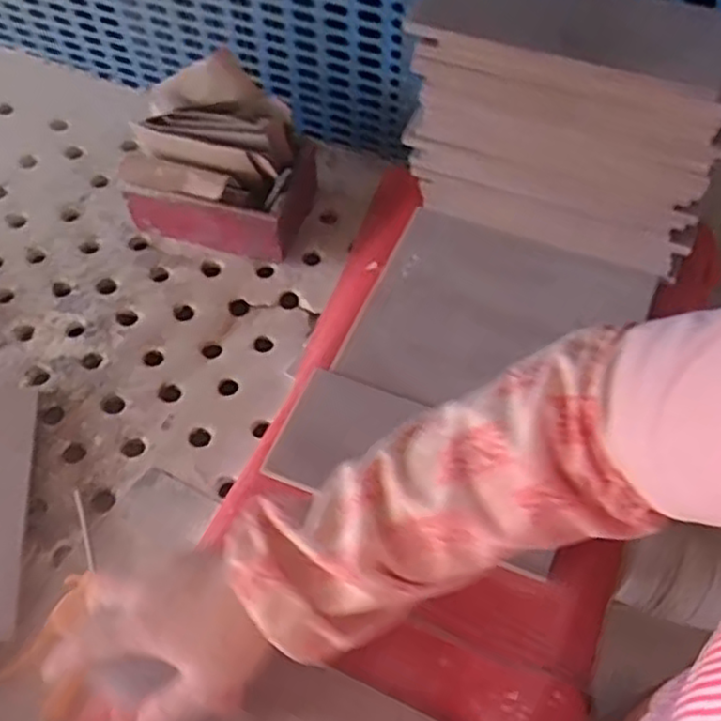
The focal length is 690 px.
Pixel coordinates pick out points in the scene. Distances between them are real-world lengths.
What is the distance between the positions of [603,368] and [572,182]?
0.428 m

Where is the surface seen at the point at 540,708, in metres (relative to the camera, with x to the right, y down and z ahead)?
(0.143, 0.276, 0.508)

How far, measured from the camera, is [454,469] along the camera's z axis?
357 mm

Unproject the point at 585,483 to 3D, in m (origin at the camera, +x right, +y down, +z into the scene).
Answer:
(0.112, 0.063, 0.337)

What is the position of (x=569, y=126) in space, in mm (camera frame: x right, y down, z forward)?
(190, -205, 664)

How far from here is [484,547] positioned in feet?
1.171

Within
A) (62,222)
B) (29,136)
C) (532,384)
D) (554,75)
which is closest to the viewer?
(532,384)

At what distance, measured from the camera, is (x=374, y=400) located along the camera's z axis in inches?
26.47

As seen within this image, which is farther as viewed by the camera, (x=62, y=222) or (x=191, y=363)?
(x=62, y=222)

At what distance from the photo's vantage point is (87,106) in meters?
1.005

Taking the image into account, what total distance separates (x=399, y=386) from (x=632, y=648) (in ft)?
2.776

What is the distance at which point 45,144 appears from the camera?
0.963m

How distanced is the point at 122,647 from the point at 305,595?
0.125 m

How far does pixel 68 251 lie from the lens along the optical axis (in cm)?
85.7

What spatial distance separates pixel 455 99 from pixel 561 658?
1.692 feet

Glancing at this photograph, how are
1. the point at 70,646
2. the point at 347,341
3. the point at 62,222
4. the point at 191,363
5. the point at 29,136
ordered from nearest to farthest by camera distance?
the point at 70,646, the point at 347,341, the point at 191,363, the point at 62,222, the point at 29,136

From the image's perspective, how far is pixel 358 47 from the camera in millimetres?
843

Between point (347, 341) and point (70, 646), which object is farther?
point (347, 341)

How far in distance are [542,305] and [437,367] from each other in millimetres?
128

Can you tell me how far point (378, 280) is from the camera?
748mm

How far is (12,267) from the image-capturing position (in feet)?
2.775

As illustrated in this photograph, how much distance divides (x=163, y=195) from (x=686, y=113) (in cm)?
53.0
